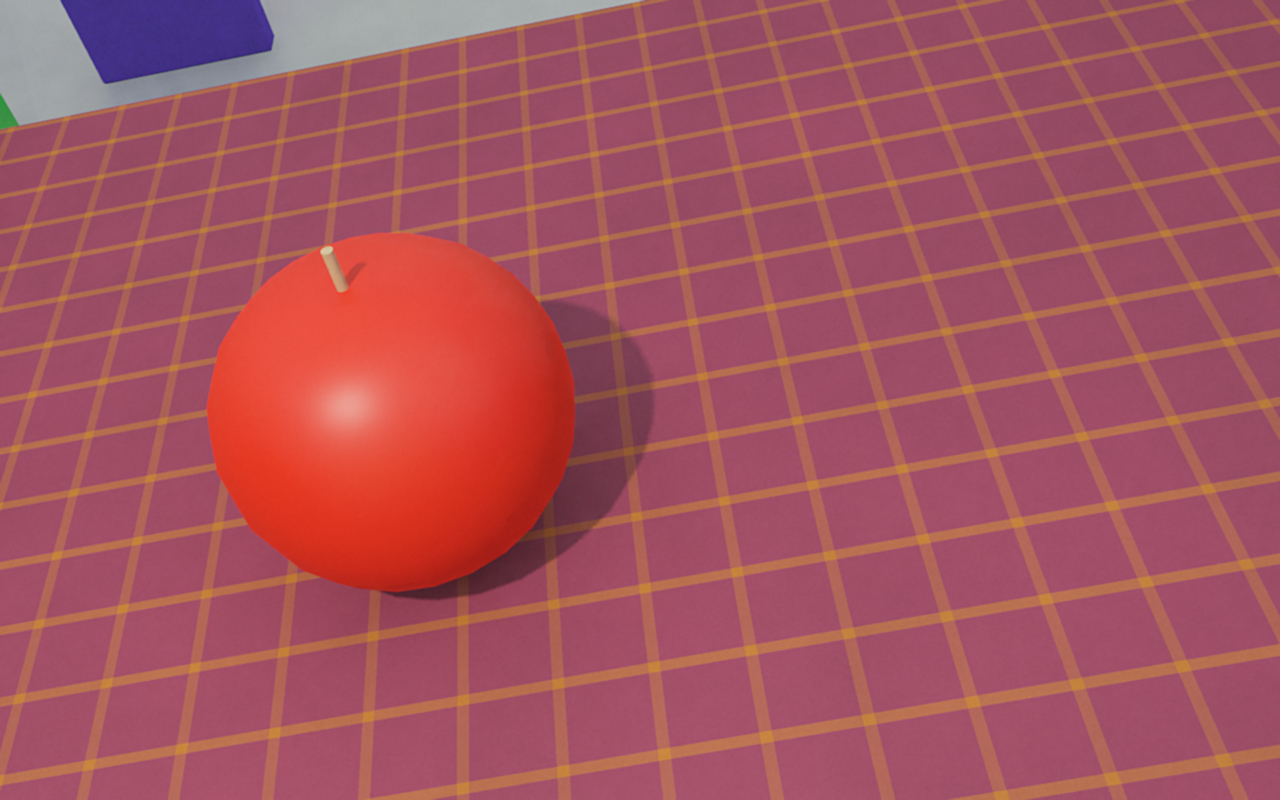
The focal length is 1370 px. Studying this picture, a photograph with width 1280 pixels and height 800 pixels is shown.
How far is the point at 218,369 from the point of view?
0.955ft

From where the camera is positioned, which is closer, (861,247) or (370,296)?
(370,296)

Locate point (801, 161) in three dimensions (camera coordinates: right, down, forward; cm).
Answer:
(4.8, -7.2, 41.0)

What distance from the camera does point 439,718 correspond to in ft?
0.971

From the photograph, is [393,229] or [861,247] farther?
[393,229]

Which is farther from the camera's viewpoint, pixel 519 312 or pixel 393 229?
pixel 393 229

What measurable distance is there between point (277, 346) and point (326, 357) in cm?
1.2

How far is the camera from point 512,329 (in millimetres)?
287

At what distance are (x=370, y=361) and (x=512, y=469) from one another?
0.121ft

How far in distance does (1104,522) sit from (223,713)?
20.1 centimetres

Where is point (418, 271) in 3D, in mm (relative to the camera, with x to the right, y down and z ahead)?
(-46, -27, 286)

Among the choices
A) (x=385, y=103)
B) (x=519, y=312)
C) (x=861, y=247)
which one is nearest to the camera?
(x=519, y=312)

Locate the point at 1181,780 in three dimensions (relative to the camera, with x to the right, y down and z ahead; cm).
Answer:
(10.3, 7.2, 25.9)

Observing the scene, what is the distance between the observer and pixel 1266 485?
0.991 ft

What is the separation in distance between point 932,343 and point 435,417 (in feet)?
0.458

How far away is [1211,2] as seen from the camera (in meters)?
0.431

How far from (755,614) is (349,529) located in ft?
0.296

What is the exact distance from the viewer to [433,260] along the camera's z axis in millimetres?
291

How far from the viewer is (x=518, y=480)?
287 millimetres

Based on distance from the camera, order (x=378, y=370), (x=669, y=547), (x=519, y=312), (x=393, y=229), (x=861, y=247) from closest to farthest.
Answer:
(x=378, y=370), (x=519, y=312), (x=669, y=547), (x=861, y=247), (x=393, y=229)

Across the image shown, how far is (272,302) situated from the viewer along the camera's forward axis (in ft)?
0.943

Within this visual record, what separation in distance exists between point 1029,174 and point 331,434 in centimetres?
22.0

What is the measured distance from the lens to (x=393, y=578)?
291 mm
